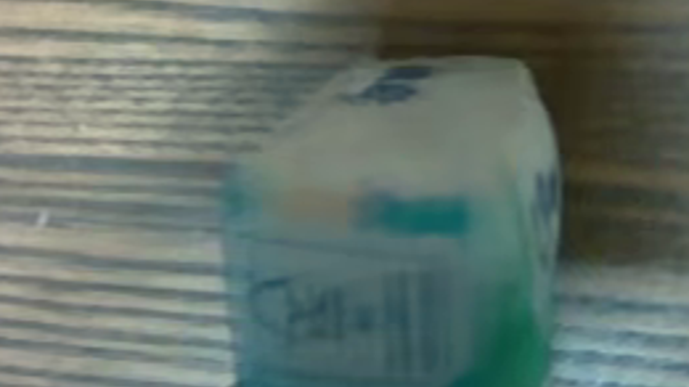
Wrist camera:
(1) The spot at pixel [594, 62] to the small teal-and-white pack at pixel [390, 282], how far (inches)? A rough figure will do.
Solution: 2 inches
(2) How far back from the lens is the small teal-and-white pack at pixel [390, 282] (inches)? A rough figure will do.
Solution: 3 inches
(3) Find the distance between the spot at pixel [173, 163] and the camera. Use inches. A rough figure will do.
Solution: 5 inches
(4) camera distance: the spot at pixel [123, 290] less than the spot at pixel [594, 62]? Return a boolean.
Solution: false
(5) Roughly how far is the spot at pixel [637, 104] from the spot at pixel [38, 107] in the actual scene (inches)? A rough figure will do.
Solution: 3 inches
